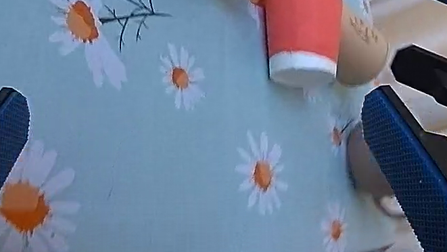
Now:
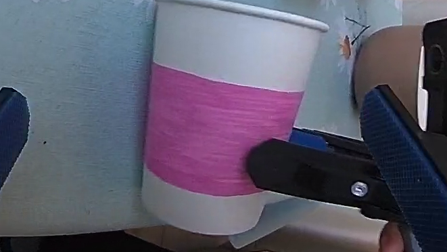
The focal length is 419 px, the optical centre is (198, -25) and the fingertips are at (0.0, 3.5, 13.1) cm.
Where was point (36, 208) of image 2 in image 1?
[104, 248]
